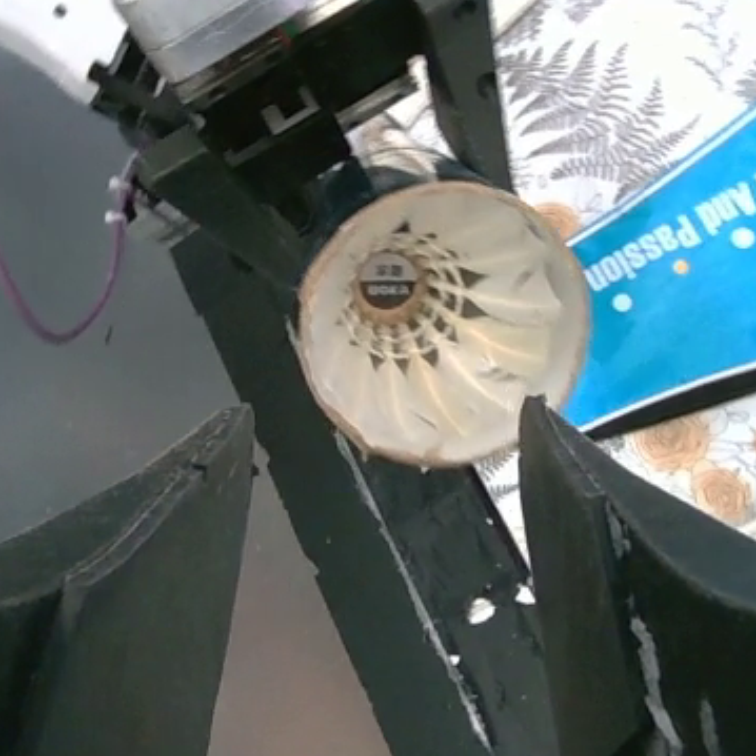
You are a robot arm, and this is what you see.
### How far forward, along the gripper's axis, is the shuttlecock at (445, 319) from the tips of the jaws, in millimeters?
approx. 43 mm

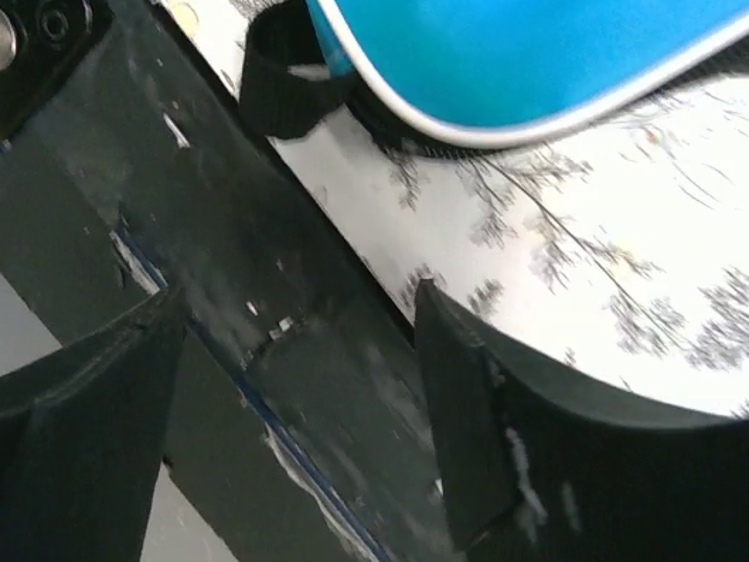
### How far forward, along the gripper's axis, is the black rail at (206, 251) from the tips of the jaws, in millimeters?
approx. 33 mm

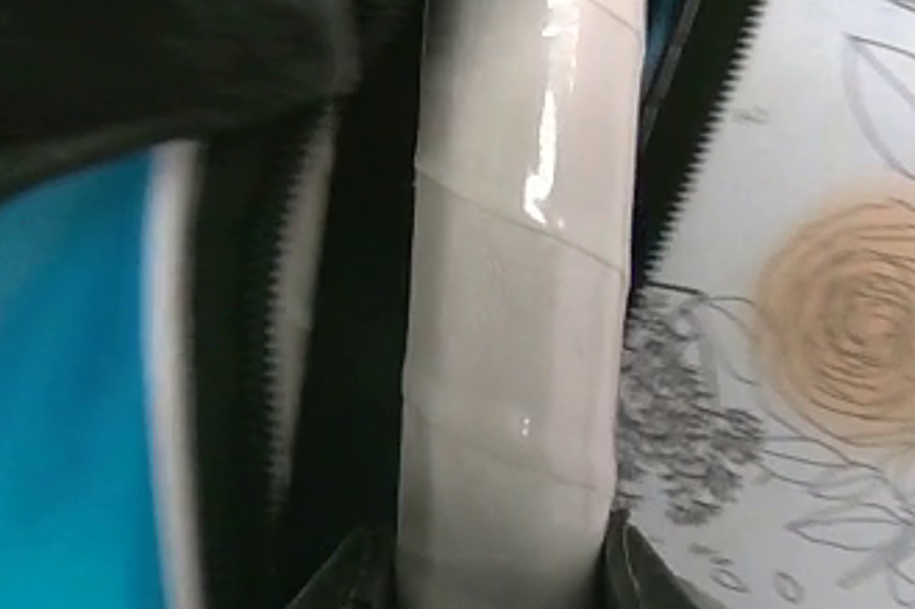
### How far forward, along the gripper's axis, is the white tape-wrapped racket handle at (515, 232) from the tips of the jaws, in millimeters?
approx. 12 mm

